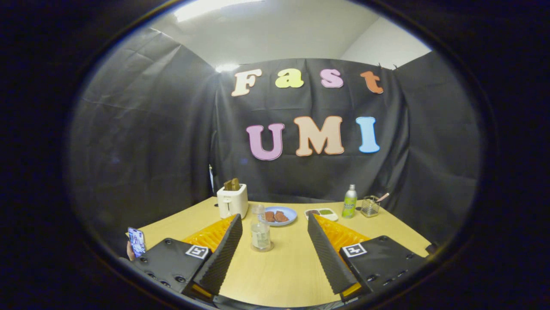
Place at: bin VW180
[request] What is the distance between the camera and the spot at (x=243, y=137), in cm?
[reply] 114.5 cm
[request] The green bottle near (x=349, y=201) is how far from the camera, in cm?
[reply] 56.1 cm
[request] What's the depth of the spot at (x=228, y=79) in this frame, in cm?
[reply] 120.6 cm
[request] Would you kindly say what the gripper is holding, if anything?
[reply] Nothing, it's empty.
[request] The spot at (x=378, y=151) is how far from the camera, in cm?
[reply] 82.4 cm
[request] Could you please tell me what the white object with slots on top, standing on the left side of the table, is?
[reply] It is a toaster.
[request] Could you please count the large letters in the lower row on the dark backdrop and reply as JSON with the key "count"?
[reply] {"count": 3}
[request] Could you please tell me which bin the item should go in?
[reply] Bin VW180
